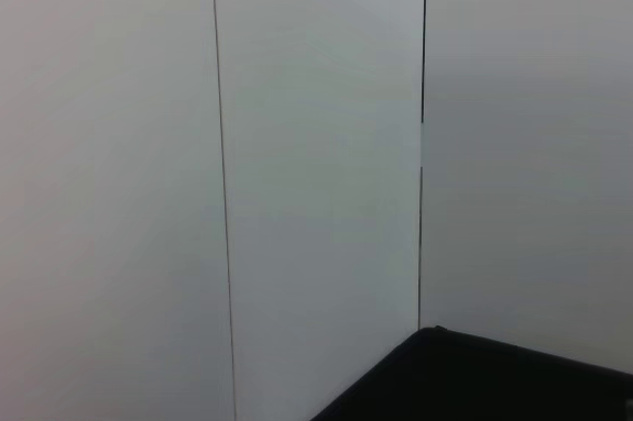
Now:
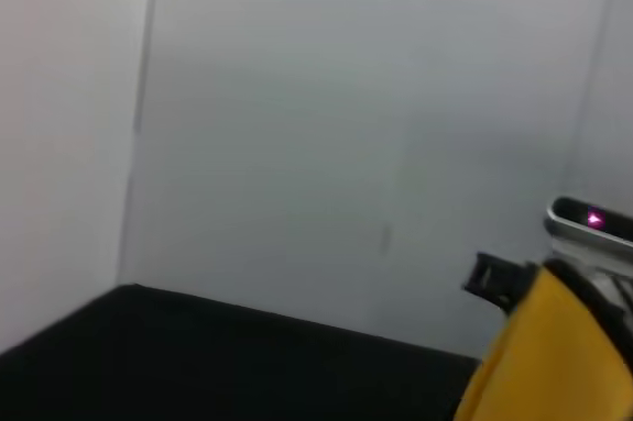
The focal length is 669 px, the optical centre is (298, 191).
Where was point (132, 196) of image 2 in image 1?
[425, 232]
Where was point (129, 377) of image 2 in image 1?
out of view
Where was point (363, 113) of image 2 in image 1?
out of view
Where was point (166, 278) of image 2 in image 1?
[470, 321]
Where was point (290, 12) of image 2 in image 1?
[603, 4]
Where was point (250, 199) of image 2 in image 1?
[564, 233]
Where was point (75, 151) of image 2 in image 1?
[363, 198]
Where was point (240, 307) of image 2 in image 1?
[561, 359]
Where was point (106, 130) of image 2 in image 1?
[393, 168]
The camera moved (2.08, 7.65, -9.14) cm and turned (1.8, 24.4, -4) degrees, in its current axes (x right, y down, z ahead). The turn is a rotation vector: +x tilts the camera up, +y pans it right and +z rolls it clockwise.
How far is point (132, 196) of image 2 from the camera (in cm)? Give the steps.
In image 1: (425, 232)
Lens distortion: small
Without the rotation = (425, 232) rotated by (-1.8, -24.4, 4) degrees = (132, 253)
Parallax in y = 253 − 196 = 57 px
Pixels from centre = 253 − 191 = 62 px
Depth = (focal length × move down − pixels from centre × move ahead) / parallax = (669 × 7.65 − 62 × (-9.14)) / 57 = (5117.85 − (-566.68)) / 57 = 5684.53 / 57 = 99.7 cm
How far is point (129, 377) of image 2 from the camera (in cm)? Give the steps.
In image 1: out of view, so can't triangulate
Depth ≈ 72.7 cm
